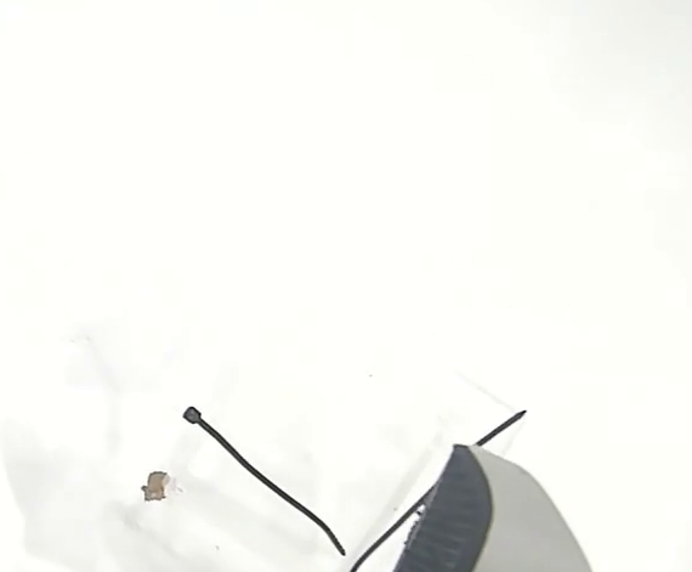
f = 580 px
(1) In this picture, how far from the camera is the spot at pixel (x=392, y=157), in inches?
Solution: about 11.4 inches
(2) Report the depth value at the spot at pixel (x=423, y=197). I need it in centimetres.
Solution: about 29.0 centimetres
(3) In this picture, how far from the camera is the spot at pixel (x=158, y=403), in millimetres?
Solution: about 229 millimetres
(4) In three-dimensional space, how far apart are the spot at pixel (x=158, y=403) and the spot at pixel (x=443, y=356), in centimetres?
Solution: about 12.5 centimetres
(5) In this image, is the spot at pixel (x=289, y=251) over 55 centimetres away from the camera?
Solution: no
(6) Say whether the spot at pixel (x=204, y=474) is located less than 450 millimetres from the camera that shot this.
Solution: yes
